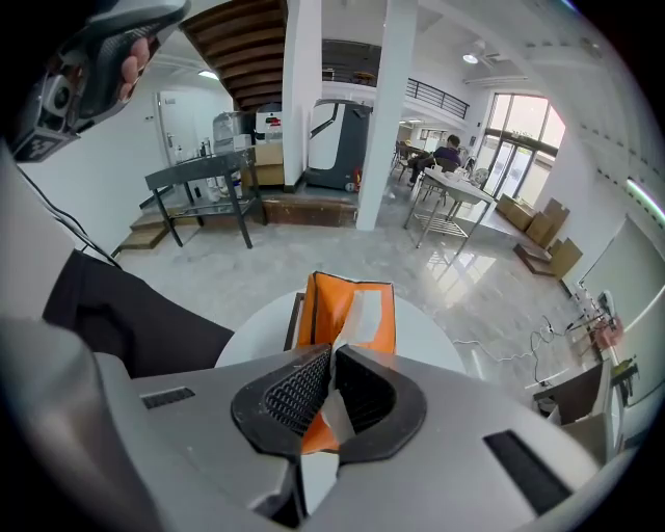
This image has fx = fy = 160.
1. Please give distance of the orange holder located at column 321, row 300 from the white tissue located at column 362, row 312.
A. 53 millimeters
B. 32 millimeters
B
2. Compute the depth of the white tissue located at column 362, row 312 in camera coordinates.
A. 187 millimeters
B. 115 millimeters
B
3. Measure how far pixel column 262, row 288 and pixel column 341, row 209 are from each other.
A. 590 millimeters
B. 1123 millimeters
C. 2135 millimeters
B
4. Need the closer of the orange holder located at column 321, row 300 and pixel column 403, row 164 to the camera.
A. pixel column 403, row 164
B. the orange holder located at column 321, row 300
B
